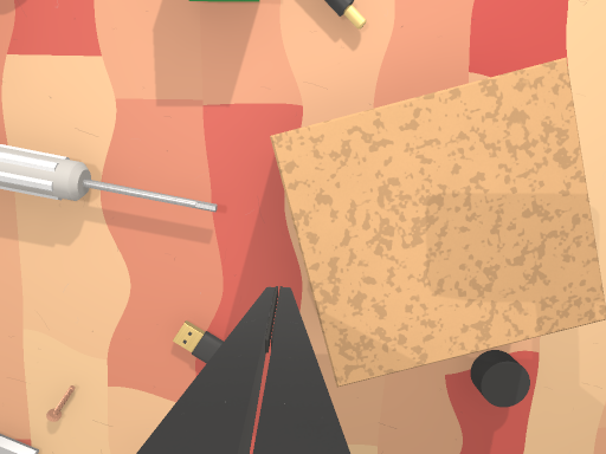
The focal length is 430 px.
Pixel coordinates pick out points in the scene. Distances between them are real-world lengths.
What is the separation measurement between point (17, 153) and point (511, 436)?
0.299m

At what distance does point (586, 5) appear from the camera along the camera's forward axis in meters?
0.208

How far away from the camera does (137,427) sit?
0.777ft

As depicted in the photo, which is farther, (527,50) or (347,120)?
(527,50)

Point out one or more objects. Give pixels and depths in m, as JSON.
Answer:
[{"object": "box", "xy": [445, 222], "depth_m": 0.159}, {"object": "USB stick", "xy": [198, 342], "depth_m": 0.224}, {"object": "screwdriver", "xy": [66, 179], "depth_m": 0.197}, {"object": "cap", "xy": [500, 378], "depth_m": 0.221}, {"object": "bolt", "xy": [57, 413], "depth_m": 0.230}]

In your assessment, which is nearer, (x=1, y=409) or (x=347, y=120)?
(x=347, y=120)

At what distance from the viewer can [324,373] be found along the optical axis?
234 mm

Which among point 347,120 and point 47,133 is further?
point 47,133

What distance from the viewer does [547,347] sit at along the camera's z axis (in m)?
0.234

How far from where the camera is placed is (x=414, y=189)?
0.157 meters

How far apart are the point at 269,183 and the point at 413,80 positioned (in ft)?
0.290

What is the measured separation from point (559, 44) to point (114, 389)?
29.3 centimetres

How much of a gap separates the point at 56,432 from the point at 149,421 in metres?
0.052

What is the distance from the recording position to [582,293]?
0.164m

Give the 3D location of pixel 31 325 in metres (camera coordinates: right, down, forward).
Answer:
(-0.145, 0.053, 0.227)

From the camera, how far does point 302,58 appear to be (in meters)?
0.209

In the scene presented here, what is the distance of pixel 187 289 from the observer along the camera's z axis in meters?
0.226

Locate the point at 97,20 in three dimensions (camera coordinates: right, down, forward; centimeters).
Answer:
(-9.9, -10.0, 20.5)
